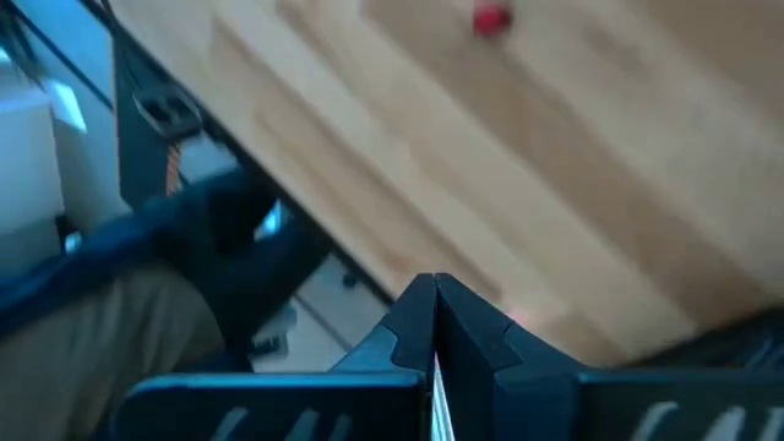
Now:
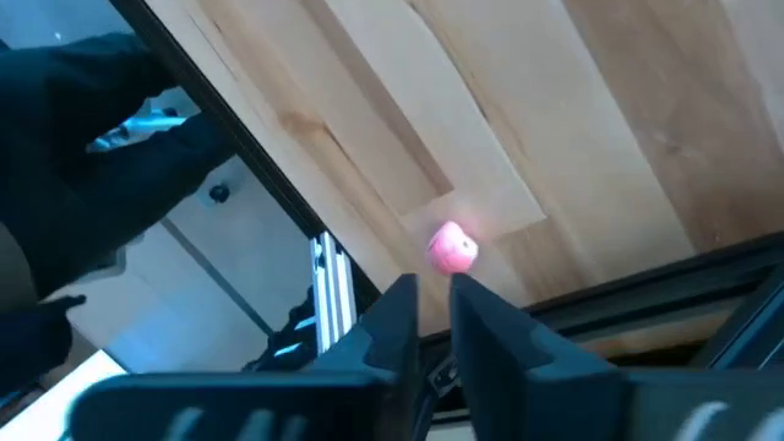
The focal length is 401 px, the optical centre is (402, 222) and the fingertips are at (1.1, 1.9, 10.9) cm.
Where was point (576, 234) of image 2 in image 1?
[600, 322]
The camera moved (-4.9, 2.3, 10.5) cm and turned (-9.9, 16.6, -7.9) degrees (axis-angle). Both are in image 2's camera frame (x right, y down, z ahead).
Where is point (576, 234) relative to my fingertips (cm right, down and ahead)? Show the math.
Match in image 1: (600, 322)
Lens distortion: small
Corrected for the turn = (600, 322) rotated by (9.9, -16.6, 7.9) degrees = (458, 261)
Shift in x = 458 - 576 = -118 px
Pixels from centre = 458 - 402 = 56 px
Depth = (focal length * move right - pixels from centre * move ahead) / shift = (401 * (-4.9) - 56 * 10.5) / (-118) = (-1964.9 - 588) / (-118) = -2552.9 / (-118) = 21.6 cm
Right of the camera = (x - centre x) * depth / focal length = (576 - 402) * 21.6 / 401 = 9.4 cm
Down from the camera = (y - centre y) * depth / focal length = (234 - 222) * 21.6 / 401 = 0.6 cm
From the fingertips = (right, down, depth) - fingertips = (9.4, 0.6, 21.6) - (1.1, 1.9, 10.9) = (8.3, -1.3, 10.7) cm
Between the fingers? no
